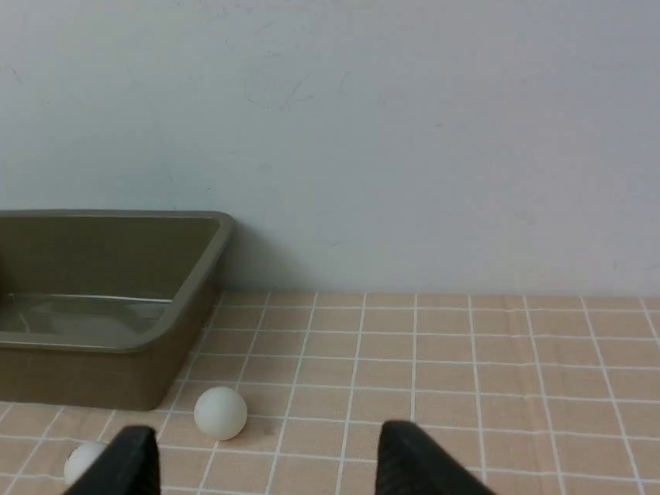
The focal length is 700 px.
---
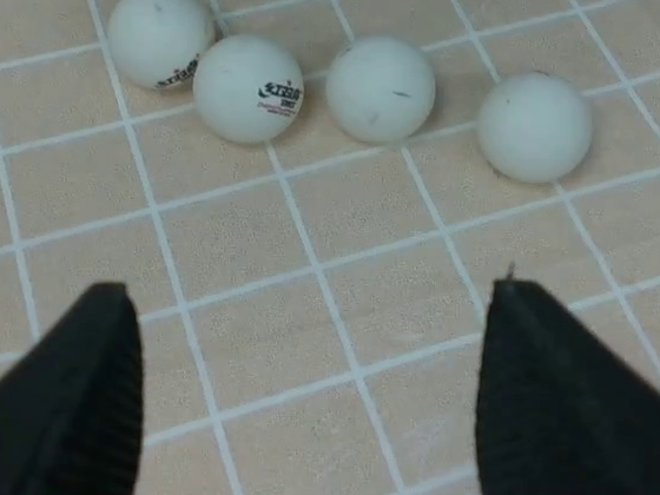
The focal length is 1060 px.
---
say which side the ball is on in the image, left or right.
Right
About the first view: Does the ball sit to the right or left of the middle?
Left
